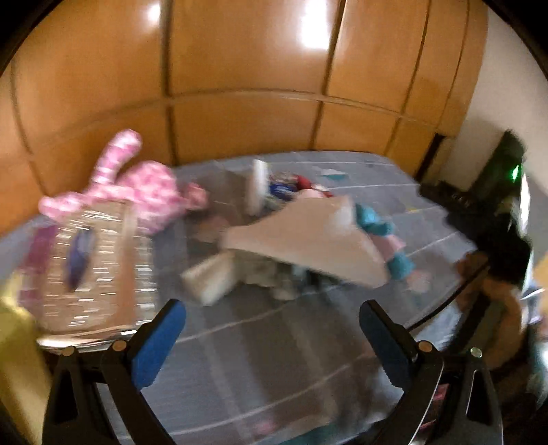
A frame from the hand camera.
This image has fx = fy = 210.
The distance from the camera to the grey checked cloth near [260, 370] is 0.20 m.
In this image, the depth of the silver tissue box near [92, 267] is roughly 0.13 m.
The camera is separated from pixel [419, 143] by 0.75 m.
Looking through the camera, the paper towel near [308, 240] is about 0.22 m away.
Along the camera's viewing axis, pixel [116, 314] is 0.12 m out.
The camera's distance to pixel [432, 144] is greater than its distance to pixel [122, 136] by 0.57 m.
